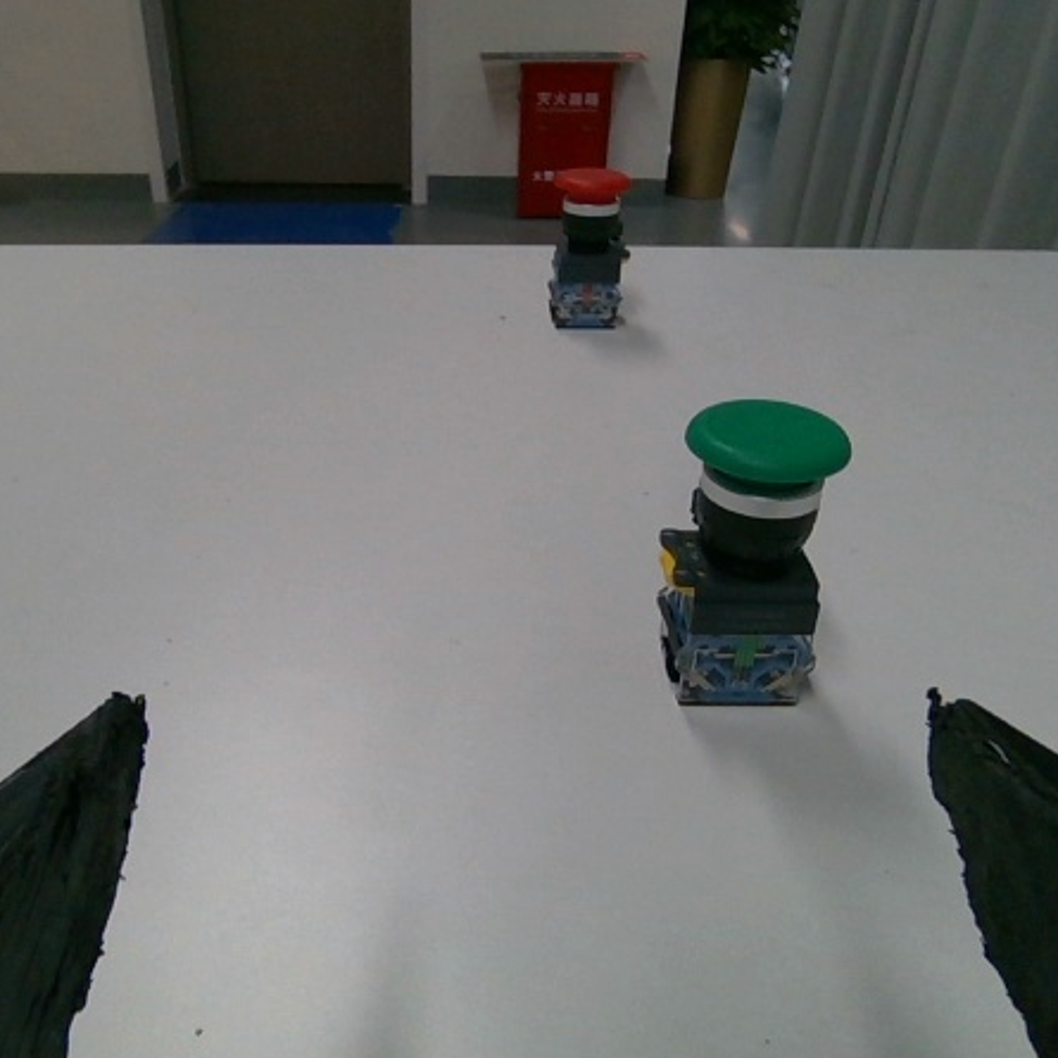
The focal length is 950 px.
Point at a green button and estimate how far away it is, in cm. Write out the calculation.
Position in the image: (754, 441)
Edges: (688, 442), (847, 442)
Apparent size = 847 − 688 = 159 px
Actual size ≈ 3.6 cm
Depth = focal length × actual size ÷ apparent size = 950 × 3.6 ÷ 159 = 21.5 cm
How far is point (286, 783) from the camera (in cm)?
23.1
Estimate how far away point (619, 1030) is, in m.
0.179
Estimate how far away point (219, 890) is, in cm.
20.5
